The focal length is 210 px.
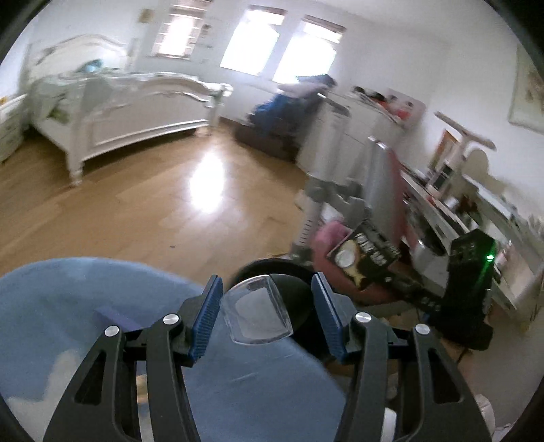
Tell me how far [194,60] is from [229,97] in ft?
3.42

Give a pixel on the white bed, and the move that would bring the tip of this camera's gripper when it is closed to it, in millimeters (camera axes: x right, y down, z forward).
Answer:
(129,112), offset (-1003, -865, 982)

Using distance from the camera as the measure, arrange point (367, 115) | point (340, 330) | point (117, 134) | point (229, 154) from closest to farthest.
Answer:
point (340, 330) < point (117, 134) < point (367, 115) < point (229, 154)

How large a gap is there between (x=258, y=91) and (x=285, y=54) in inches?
31.62

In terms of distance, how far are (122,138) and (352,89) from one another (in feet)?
9.17

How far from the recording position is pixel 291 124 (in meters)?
2.42

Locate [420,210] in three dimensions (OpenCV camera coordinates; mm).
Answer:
(408, -43, 451)

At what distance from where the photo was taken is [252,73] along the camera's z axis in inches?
109.19

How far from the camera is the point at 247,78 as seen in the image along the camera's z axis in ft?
9.13

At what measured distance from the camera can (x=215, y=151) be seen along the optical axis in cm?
210.7

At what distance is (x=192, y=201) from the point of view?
1.31 m

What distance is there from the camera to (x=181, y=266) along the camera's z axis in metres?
0.90

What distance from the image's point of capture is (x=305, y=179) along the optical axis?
2376 millimetres

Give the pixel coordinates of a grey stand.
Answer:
(316, 190)

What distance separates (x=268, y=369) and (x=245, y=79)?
3674 millimetres

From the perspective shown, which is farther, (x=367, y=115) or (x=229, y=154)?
(x=229, y=154)

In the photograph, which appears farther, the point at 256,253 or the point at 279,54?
the point at 279,54

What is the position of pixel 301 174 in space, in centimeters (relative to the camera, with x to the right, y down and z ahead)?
(41.6, -63.9, 247.2)

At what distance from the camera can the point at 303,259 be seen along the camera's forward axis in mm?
829
